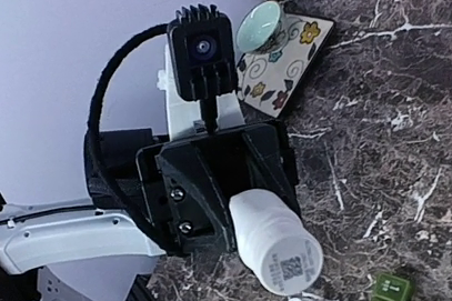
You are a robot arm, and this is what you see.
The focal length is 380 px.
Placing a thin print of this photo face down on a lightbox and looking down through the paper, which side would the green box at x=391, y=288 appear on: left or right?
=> Left.
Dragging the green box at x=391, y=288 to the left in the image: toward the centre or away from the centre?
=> Toward the centre.
